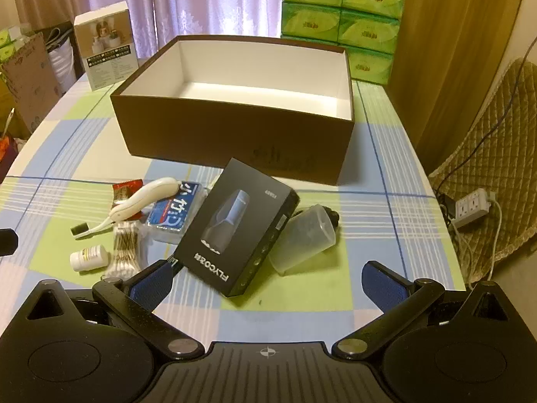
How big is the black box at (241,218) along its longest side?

approximately 12.5 centimetres

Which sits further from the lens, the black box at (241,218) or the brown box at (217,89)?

the brown box

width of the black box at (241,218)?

approximately 8.7 centimetres

